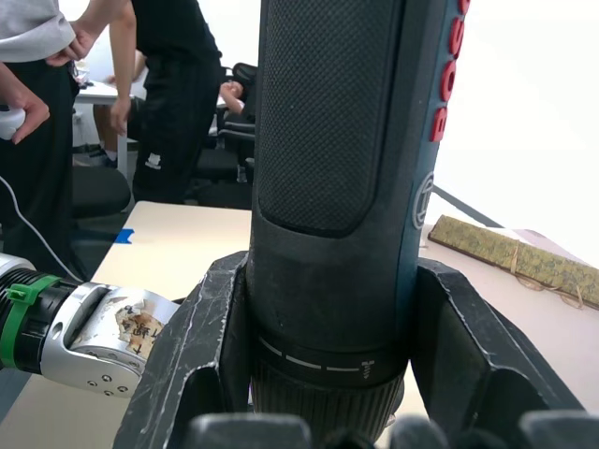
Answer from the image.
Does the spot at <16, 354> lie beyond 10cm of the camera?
Yes
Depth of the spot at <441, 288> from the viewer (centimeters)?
Roughly 7.1cm.
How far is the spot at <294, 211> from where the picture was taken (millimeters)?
I'd say 65mm.
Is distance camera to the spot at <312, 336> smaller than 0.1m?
Yes
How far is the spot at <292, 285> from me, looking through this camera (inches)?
Somewhere near 2.7in.
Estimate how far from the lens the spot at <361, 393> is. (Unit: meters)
That's 0.076m.
